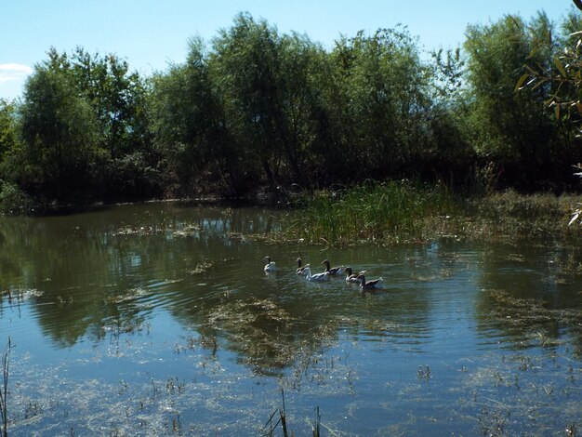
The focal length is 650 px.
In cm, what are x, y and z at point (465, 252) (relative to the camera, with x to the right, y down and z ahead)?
(484, 94, 1808)

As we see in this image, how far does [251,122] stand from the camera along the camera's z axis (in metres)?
38.8

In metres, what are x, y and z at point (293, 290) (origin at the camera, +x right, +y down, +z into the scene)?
(0.05, 1.65, 14.92)

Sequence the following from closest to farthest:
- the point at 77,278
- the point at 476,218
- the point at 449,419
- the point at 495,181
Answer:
the point at 449,419 < the point at 77,278 < the point at 476,218 < the point at 495,181

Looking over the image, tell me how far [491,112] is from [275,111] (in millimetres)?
12207

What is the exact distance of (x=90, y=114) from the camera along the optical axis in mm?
44562

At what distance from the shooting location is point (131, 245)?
23.9m

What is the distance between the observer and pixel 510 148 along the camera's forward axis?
3550cm

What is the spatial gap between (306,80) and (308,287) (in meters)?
25.5

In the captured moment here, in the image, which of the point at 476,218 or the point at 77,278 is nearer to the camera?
the point at 77,278

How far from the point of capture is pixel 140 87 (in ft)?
173

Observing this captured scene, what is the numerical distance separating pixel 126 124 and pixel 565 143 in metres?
32.6

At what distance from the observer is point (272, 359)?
10508mm

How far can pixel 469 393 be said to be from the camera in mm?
8727

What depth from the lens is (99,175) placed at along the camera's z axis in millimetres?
46156

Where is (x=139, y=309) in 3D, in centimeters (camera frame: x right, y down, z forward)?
(-330, 198, 1420)

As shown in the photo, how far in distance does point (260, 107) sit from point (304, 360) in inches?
1145

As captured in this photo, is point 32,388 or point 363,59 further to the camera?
point 363,59

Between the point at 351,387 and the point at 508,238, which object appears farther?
the point at 508,238

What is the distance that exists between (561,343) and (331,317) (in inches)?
165

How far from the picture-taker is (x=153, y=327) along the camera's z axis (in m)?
12.8

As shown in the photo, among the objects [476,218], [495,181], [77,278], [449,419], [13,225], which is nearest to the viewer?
[449,419]

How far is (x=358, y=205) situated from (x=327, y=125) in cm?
1764
